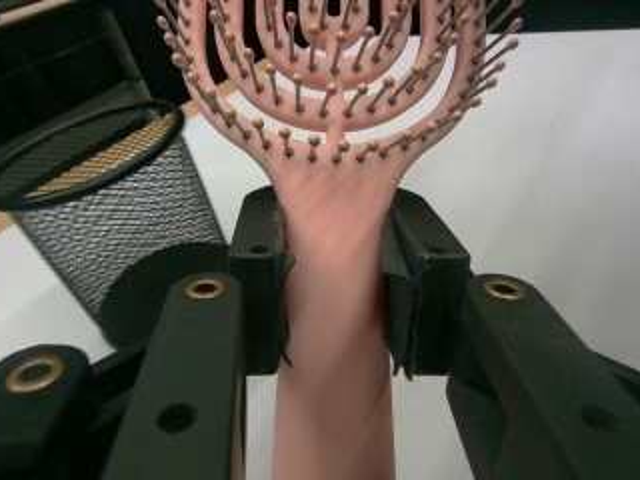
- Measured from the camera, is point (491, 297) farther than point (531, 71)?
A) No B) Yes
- A
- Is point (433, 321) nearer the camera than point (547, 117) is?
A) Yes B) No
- A
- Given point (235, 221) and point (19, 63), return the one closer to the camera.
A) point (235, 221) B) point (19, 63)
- A
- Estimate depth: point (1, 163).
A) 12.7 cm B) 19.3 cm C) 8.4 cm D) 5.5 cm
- B
